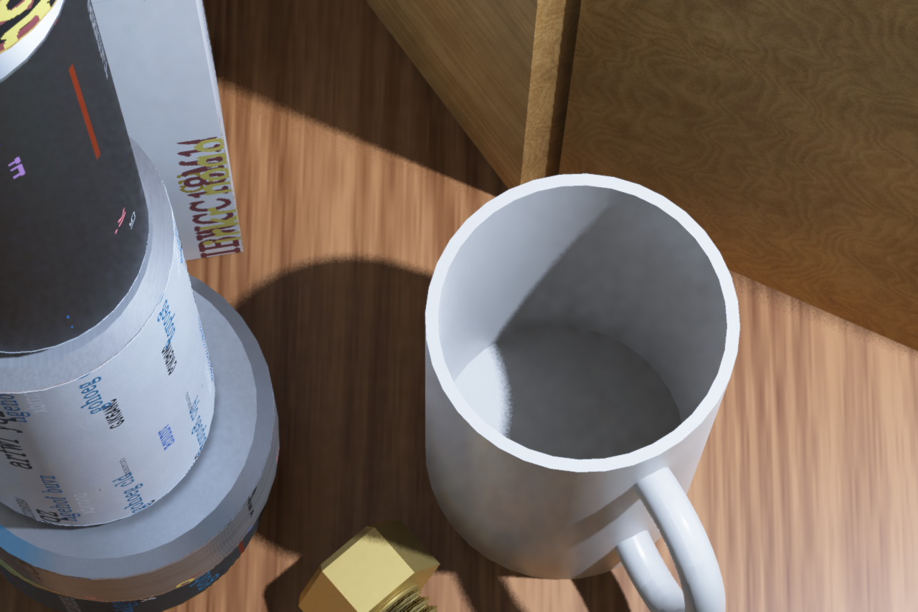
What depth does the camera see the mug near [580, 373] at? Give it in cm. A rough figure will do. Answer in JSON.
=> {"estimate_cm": 74}
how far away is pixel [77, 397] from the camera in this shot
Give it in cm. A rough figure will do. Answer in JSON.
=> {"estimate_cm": 56}
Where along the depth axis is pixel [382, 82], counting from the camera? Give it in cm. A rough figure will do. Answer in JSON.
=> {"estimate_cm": 77}
